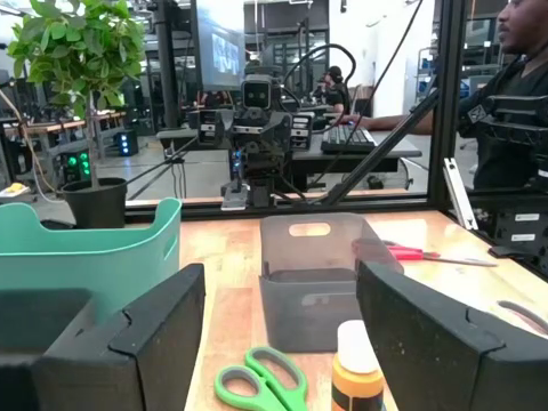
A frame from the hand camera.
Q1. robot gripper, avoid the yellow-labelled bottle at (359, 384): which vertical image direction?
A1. up

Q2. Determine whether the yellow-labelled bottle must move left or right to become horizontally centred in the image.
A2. left

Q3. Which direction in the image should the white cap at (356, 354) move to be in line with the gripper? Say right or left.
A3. left

